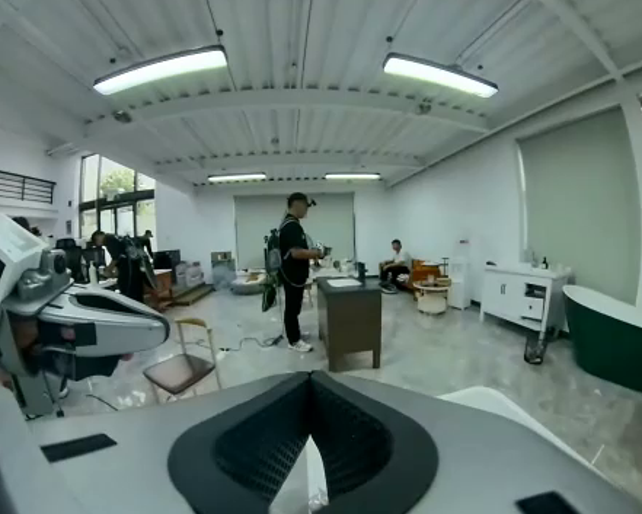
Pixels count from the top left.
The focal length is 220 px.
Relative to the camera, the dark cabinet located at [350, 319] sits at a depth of 1.77 m.
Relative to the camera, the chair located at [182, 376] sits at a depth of 1.04 m.
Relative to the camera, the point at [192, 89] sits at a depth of 1.85 m.
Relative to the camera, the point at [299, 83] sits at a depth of 1.97 m.
